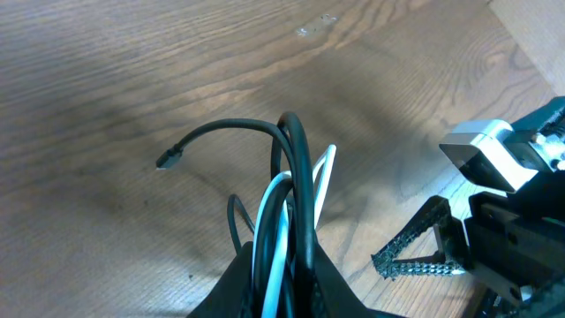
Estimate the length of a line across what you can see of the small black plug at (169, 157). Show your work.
True size ≈ 2.3 cm
Edges: (158, 169), (176, 151)
Apparent size = sqrt((176 - 158)^2 + (169 - 151)^2) = 25 px
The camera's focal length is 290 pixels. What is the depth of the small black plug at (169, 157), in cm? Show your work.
Depth = focal length * true size / apparent size = 290 * 2.3 / 25 = 26.7 cm
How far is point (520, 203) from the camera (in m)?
0.18
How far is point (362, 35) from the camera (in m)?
0.44
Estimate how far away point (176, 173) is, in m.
0.27
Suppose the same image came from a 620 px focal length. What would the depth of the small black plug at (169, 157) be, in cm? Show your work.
Depth = focal length * true size / apparent size = 620 * 2.3 / 25 = 57.0 cm
